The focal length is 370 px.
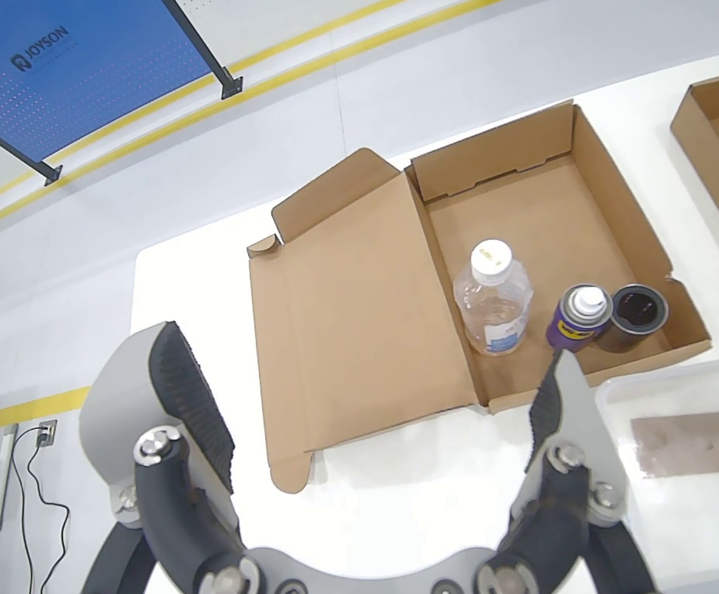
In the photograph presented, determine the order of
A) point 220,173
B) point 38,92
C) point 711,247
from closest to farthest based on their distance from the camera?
point 711,247 < point 220,173 < point 38,92

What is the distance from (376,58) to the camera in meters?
1.974

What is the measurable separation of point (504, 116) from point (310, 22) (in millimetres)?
1230

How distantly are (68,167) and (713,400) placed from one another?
3395mm

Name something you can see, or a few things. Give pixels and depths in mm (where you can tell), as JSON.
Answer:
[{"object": "purple spray can", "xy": [581, 316], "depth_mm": 312}, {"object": "clear bottle", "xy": [492, 300]}, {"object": "black cylinder", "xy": [634, 312], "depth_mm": 336}]

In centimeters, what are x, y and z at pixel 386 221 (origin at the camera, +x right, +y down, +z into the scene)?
(3.4, -9.4, 47.6)

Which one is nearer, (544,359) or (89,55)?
(544,359)

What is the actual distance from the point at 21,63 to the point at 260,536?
9.066 feet

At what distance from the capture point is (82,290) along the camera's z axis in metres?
2.005

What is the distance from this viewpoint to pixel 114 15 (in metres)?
1.902

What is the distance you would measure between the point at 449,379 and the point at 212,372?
0.355 meters

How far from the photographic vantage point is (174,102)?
2.420 metres

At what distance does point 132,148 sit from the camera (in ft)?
7.873

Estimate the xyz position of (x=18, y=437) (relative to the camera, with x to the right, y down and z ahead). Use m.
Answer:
(-1.664, 0.669, 1.721)

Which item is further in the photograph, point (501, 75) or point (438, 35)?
point (438, 35)

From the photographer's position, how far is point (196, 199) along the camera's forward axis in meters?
1.992

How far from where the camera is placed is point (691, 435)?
32.3 cm

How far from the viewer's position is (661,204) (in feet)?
1.393
